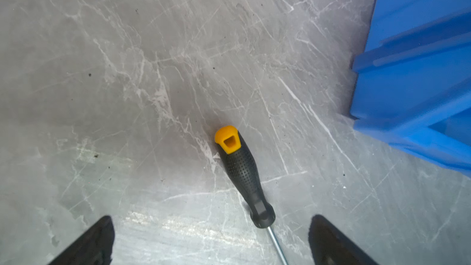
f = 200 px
Prompt: Please estimate the fingertips' distance from the long thin silver shaft at (271, 233). Answer in a sentence.
Response: The straight-line distance between the gripper tips and the long thin silver shaft at (271, 233) is 118 mm.

Prompt: how far up or down should you move the gripper, in its own frame, to line up on the blue bin at (432, 95)? Answer in a sentence.
Response: In the gripper frame, the vertical correction needed to align with the blue bin at (432, 95) is 35 mm up.

Prompt: the screwdriver at (237, 158) less than 200 mm from the end effector fingertips
Write 1 for yes and 0 for no.
Response: 1

